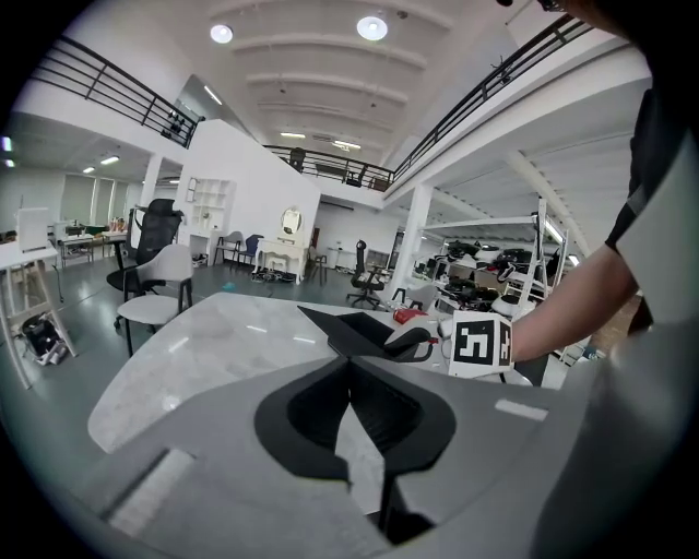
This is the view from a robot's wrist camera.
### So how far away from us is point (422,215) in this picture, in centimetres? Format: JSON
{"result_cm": 265.8}

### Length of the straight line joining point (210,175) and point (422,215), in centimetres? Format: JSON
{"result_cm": 483.3}

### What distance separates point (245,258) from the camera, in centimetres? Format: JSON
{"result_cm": 340.9}

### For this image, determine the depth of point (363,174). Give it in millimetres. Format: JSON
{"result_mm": 5043}

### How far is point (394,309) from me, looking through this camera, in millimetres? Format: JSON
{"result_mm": 1776}

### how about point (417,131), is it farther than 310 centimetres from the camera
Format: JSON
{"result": true}

